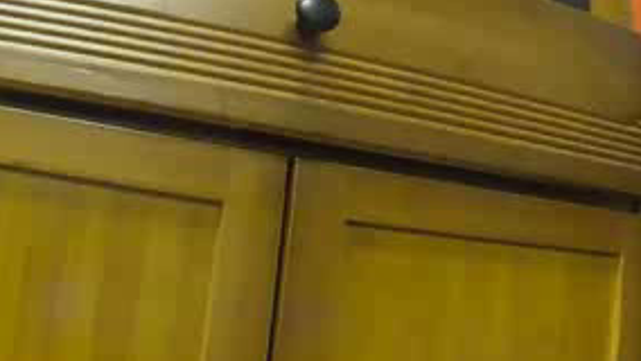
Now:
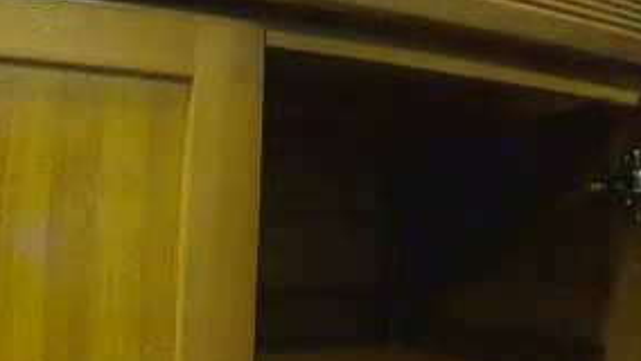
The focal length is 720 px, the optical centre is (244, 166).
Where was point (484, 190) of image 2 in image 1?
hidden
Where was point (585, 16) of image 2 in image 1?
[579, 150]
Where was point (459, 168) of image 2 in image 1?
hidden
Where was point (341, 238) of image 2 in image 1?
hidden
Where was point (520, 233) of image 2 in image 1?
hidden
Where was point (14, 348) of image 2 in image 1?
out of view
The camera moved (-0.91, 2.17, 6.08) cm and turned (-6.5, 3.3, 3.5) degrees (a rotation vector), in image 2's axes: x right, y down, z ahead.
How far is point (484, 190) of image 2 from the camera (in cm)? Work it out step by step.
In image 1: hidden, so can't triangulate
Depth: about 54.1 cm
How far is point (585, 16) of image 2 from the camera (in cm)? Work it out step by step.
In image 1: (579, 150)
Lens distortion: too large to triangulate
Depth: about 36.6 cm
